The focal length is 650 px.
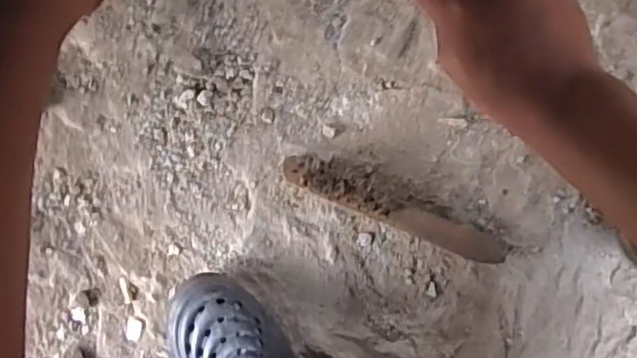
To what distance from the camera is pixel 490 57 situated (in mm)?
374

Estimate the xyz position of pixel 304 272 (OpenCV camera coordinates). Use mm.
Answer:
(-14, 99, 689)

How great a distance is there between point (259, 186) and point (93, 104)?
20.8cm

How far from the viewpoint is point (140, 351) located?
71.8 cm

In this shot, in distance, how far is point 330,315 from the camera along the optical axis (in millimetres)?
691

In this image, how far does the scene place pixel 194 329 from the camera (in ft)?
2.171

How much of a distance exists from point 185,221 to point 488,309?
334 millimetres

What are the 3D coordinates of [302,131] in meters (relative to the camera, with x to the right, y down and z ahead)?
(-0.017, -0.050, 0.687)

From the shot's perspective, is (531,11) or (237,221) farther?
(237,221)

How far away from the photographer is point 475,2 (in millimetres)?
366

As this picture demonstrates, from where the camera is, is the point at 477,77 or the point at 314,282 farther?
the point at 314,282

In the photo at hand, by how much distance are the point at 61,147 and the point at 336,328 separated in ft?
1.197

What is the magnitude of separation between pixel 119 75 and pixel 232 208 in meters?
0.189

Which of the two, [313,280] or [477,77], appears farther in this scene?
[313,280]

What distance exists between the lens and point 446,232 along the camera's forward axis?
0.650 metres

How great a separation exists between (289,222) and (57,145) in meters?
0.279

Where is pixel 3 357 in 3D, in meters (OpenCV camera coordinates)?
(-0.145, 0.082, 0.300)

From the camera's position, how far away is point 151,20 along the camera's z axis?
2.244 ft

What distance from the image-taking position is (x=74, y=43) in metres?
0.713

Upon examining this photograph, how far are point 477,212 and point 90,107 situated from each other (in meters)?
0.432

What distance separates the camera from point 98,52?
70.5 cm
